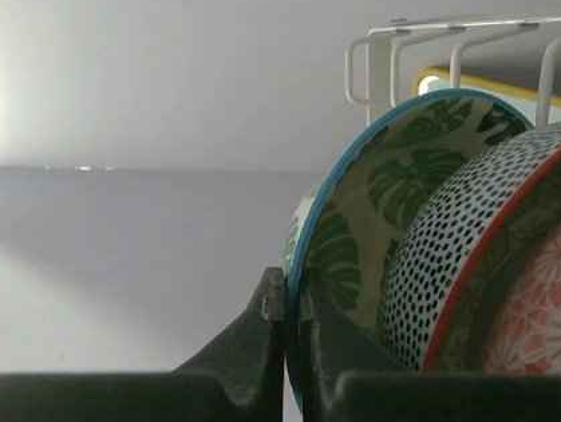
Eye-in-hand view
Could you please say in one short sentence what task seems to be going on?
The gripper seems to be picking up or placing a dish at a white wire rack.

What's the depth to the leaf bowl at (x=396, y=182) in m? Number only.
0.177

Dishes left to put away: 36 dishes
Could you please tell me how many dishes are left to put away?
36 dishes

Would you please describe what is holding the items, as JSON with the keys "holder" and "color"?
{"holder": "wire rack", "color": "white"}

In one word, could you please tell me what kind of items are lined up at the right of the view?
Dishes

